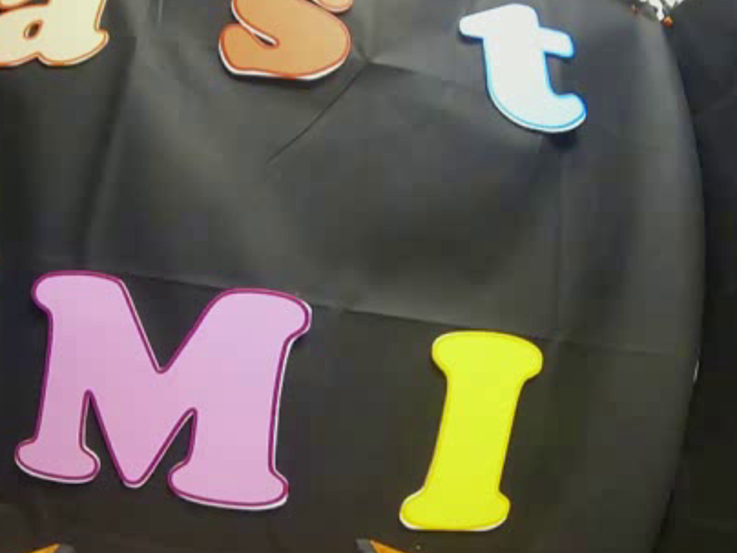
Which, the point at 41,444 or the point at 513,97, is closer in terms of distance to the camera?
the point at 41,444

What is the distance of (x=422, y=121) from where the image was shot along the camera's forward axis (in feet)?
2.544

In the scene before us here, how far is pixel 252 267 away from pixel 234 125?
0.725 ft

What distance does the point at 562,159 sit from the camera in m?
0.811

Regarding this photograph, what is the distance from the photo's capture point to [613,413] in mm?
740

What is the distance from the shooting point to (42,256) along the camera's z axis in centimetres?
62.2

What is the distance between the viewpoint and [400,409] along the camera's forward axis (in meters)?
0.676

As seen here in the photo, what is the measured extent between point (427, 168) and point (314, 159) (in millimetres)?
150

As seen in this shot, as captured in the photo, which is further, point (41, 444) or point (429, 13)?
point (429, 13)

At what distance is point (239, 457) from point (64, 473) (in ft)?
0.686

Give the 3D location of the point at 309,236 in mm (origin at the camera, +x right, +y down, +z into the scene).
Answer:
(-70, -55, 696)

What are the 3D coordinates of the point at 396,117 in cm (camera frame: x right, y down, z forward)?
(4.7, -24.3, 76.9)

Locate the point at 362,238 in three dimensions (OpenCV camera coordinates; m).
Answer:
(-0.007, -0.053, 0.711)

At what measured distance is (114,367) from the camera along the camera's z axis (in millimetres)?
607

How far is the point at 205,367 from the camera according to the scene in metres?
0.629

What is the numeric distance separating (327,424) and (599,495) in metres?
0.414

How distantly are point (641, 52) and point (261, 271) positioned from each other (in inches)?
33.23

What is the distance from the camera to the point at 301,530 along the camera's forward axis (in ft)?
2.054

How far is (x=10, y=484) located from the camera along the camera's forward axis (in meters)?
0.553

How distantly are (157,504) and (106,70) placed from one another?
65.6 centimetres

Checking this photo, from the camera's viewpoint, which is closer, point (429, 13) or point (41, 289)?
point (41, 289)
